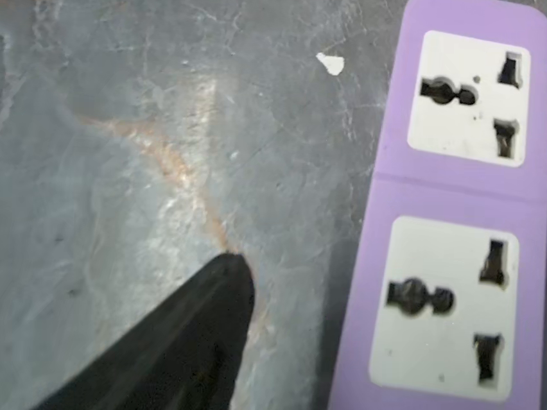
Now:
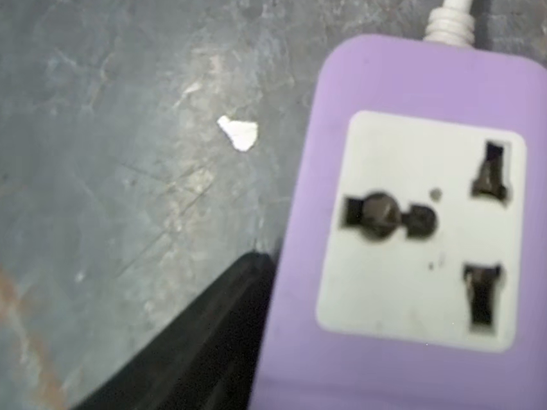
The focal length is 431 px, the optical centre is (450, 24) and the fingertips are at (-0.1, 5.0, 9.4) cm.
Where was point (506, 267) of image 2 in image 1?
[519, 121]
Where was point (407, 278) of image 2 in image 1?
[460, 123]
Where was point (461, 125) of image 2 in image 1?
[490, 41]
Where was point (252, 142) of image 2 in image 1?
[341, 70]
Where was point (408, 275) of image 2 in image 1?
[461, 122]
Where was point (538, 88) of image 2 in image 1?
[537, 23]
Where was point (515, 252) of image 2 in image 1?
[525, 113]
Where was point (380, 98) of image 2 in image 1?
[441, 23]
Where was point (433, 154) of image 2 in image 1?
[474, 57]
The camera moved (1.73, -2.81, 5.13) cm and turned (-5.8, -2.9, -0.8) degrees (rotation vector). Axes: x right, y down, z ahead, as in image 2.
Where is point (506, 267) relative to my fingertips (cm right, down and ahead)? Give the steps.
Same point in image 1: (519, 121)
Lens distortion: small
With the camera's turn undone = (519, 121) rotated by (5.8, 2.9, 0.8) degrees = (539, 78)
Parallax in y = 78 − 267 = -189 px
Pixels from centre = 78 − 24 = 54 px
Depth = (focal length × move down − pixels from centre × move ahead) / parallax = (431 × (-2.81) − 54 × 5.13) / (-189) = (-1211.11 − 277.02) / (-189) = -1488.13 / (-189) = 7.9 cm
Right of the camera ≈ 1.0 cm
Down from the camera ≈ 4.2 cm
From the fingertips = (right, down, depth) − fingertips = (1.0, 4.2, 7.9) − (-0.1, 5.0, 9.4) = (1.1, -0.8, -1.5) cm
Between the fingers? maybe
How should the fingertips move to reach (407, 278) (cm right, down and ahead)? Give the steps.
Same point in image 1: (460, 123)
Lens distortion: small
With the camera's turn undone = (460, 123) rotated by (5.8, 2.9, 0.8) degrees = (480, 78)
Parallax in y = 78 − 278 = -200 px
Pixels from centre = 78 − 24 = 54 px
Depth = (focal length × move down − pixels from centre × move ahead) / parallax = (431 × (-2.81) − 54 × 5.13) / (-200) = (-1211.11 − 277.02) / (-200) = -1488.13 / (-200) = 7.4 cm
Right of the camera ≈ -0.7 cm
Down from the camera ≈ 4.1 cm
From the fingertips = (right, down, depth) − fingertips = (-0.7, 4.1, 7.4) − (-0.1, 5.0, 9.4) = (-0.6, -0.9, -2.0) cm
Between the fingers? maybe
